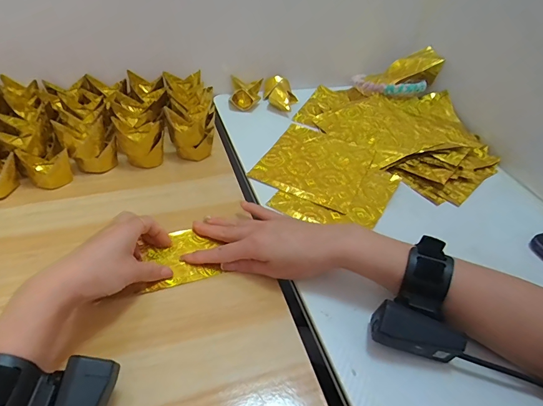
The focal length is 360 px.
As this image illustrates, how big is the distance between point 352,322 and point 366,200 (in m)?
0.17

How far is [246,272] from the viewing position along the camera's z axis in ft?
1.21

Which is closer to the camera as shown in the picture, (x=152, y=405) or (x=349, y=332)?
(x=152, y=405)

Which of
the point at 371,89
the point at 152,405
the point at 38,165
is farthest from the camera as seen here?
the point at 371,89

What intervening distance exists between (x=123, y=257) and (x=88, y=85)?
0.33 m

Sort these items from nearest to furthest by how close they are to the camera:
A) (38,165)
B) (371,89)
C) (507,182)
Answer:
1. (38,165)
2. (507,182)
3. (371,89)

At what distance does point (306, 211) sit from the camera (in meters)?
0.44

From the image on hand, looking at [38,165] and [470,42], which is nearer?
[38,165]

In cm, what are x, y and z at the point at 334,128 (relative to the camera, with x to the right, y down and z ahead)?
(9.8, -11.7, 56.8)

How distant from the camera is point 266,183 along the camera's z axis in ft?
1.53

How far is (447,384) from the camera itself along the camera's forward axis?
0.30m

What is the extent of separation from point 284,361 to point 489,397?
16.9cm

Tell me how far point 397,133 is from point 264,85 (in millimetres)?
246

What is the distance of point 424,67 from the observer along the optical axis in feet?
2.10

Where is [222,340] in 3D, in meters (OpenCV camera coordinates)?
(-0.044, 0.123, 0.316)

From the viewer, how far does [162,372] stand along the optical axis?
11.45 inches

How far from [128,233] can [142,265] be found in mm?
33

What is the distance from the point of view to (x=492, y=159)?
545 mm

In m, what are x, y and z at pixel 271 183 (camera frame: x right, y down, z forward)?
(0.000, -0.025, 0.465)

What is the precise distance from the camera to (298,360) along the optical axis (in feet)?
1.02

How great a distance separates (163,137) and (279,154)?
6.68 inches

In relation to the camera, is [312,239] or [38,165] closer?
[312,239]

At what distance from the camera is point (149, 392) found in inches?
10.95
